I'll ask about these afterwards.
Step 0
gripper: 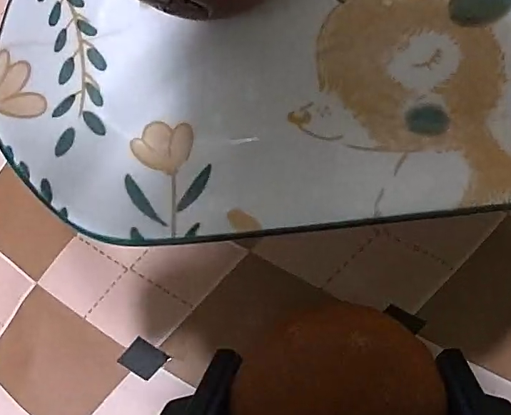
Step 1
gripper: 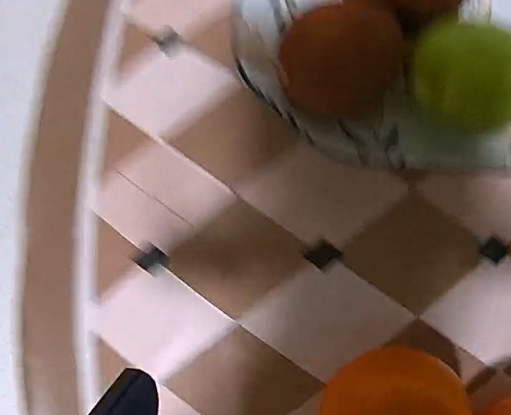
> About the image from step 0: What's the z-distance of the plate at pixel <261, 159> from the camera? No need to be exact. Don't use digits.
one hundred twenty-eight millimetres
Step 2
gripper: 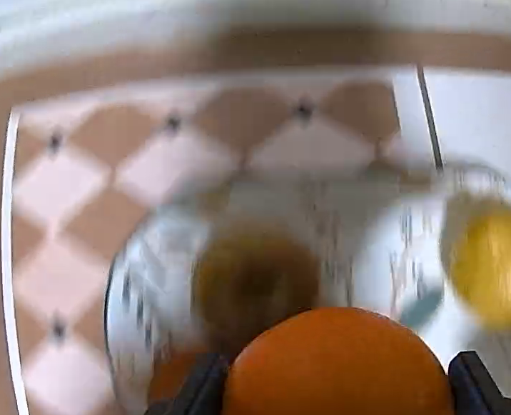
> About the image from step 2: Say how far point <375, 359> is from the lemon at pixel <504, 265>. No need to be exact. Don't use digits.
one hundred forty-five millimetres
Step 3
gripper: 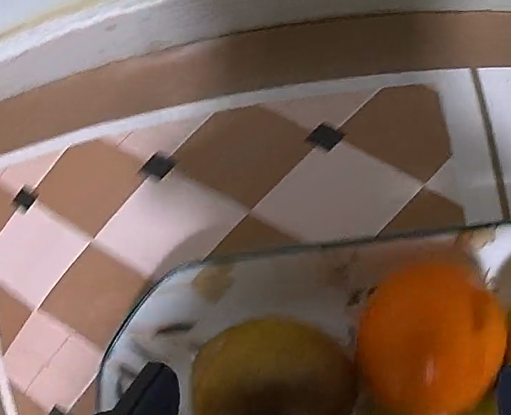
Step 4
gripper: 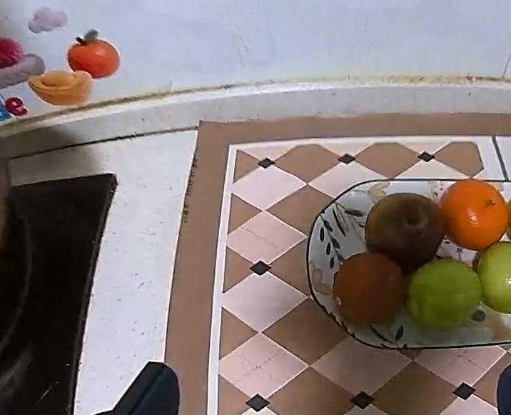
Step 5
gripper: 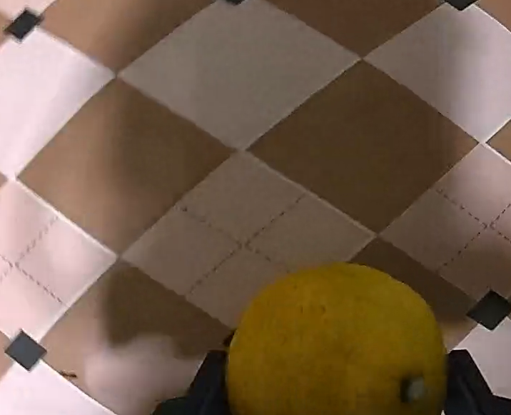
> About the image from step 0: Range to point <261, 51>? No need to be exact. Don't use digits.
one hundred thirty-seven millimetres
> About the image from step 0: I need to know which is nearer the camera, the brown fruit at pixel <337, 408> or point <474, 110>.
the brown fruit at pixel <337, 408>
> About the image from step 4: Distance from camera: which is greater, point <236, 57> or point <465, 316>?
point <236, 57>
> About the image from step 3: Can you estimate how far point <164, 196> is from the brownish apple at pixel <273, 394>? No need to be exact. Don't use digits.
one hundred thirteen millimetres
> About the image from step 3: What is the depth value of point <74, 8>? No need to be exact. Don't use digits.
one hundred eighty-three millimetres
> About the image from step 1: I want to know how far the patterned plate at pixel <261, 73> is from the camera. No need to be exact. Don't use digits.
one hundred eighty-nine millimetres
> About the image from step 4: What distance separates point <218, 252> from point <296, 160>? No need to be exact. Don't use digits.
one hundred twenty-seven millimetres
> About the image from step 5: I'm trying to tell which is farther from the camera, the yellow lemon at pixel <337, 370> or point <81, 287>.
point <81, 287>
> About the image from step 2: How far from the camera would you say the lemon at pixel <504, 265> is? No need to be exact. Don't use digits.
one hundred ninety-seven millimetres
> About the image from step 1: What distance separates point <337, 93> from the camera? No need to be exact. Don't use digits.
one hundred sixty-two millimetres
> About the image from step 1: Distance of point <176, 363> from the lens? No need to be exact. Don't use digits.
one hundred ninety-six millimetres
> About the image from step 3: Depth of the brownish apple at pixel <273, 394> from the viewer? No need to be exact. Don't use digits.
one hundred thirty-one millimetres
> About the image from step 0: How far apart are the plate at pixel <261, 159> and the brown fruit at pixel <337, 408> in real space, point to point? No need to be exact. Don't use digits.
seventy-four millimetres
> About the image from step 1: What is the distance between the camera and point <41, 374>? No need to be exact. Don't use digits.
two hundred five millimetres
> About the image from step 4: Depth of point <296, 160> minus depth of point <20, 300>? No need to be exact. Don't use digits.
ninety-seven millimetres
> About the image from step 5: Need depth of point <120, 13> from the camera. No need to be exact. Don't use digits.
one hundred thirty-five millimetres
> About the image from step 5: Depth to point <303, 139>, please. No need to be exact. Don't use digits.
one hundred thirty millimetres
